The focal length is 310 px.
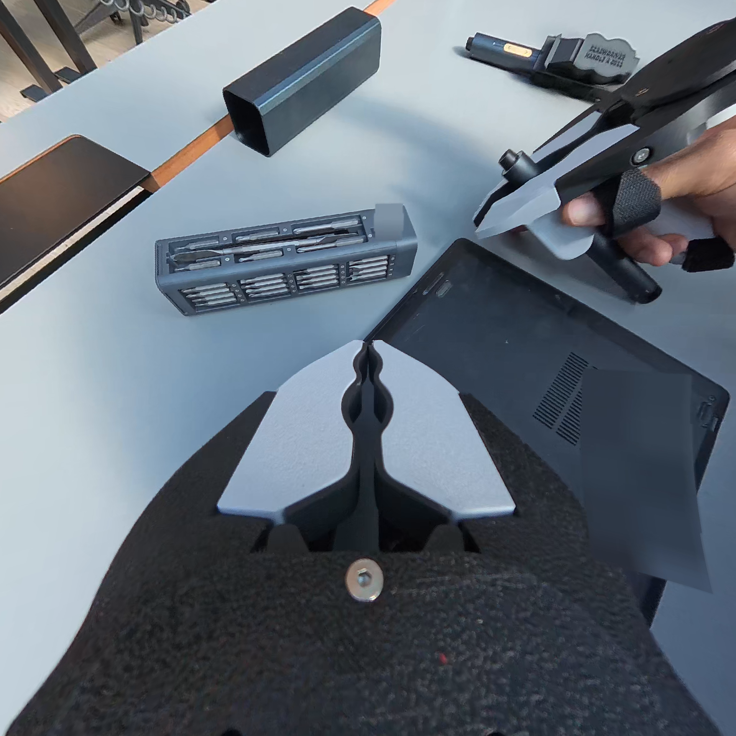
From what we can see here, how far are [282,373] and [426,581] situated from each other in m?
0.179

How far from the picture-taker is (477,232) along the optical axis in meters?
0.220

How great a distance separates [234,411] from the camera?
0.657 ft

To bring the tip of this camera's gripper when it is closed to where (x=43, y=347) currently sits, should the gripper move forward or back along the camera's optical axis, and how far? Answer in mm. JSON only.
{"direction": "forward", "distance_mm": 67}

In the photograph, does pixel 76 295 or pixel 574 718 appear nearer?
pixel 574 718

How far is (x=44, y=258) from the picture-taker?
0.787ft

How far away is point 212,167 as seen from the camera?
11.04 inches

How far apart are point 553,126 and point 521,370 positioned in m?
0.296

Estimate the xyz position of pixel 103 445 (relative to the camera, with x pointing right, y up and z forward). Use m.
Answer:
(-0.162, -0.047, 0.189)

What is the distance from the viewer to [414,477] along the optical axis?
70 millimetres

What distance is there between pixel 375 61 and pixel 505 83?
0.148 meters

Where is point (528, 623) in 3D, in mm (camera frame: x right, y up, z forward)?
(23, -37, 44)

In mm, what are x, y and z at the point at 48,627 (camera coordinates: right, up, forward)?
(-161, -131, 155)

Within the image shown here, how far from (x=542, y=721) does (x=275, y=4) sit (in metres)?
0.630

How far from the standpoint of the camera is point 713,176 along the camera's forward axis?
157mm

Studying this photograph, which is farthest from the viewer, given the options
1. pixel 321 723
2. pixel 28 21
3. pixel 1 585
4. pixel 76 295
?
pixel 28 21

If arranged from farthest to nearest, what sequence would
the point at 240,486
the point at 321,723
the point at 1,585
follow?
1. the point at 1,585
2. the point at 240,486
3. the point at 321,723

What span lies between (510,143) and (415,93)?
11.9cm

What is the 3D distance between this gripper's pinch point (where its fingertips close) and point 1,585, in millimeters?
228

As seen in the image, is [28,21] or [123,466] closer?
[123,466]

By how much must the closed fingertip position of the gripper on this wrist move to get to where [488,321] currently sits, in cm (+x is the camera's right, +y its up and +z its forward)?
(8.6, 2.3, 7.6)

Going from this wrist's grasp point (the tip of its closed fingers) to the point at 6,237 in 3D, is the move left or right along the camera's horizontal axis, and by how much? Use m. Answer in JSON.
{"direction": "left", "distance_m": 0.282}

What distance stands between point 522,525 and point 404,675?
34 mm

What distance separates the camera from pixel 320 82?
287 mm

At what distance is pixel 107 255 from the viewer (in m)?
0.240

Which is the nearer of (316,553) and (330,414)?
(316,553)

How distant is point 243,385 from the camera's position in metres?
0.207
